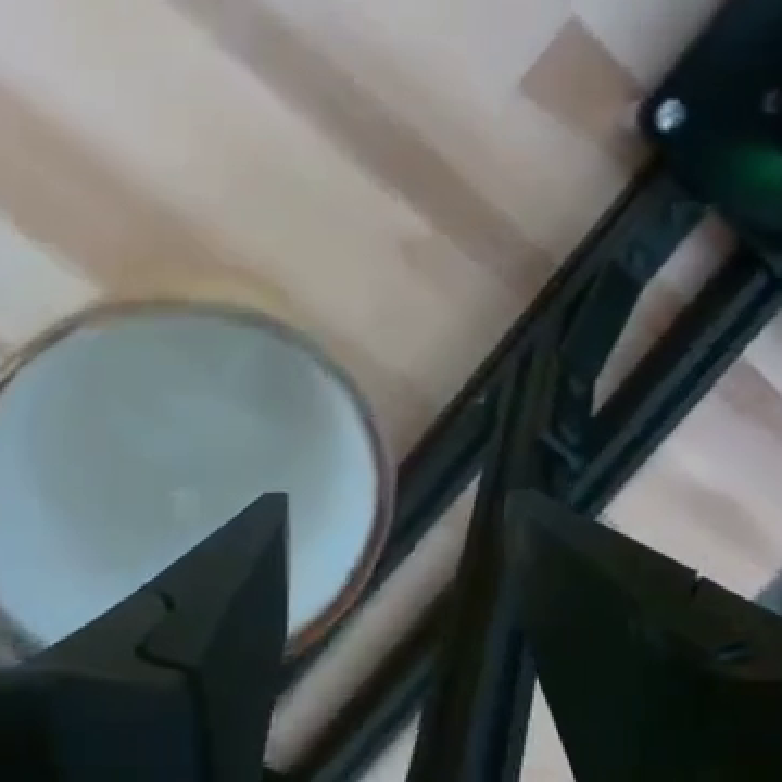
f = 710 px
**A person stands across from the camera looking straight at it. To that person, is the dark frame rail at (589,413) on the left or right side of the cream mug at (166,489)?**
left

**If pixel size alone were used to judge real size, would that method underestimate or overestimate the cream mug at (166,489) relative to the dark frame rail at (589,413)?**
overestimate

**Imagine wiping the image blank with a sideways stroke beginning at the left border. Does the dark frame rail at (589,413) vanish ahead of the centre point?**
no

